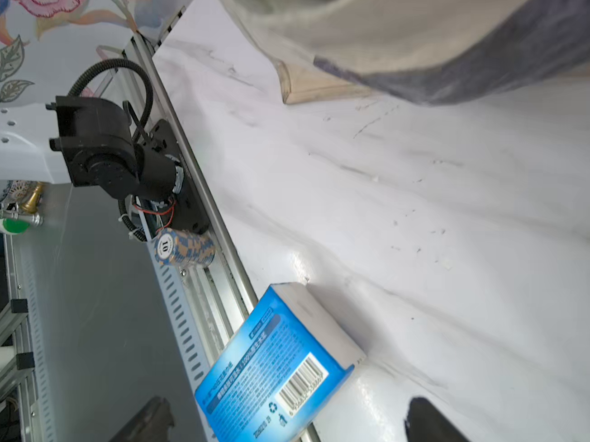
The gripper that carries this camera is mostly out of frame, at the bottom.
Along the camera's viewing axis, the blue-and-white pack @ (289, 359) is 0.24 m out.
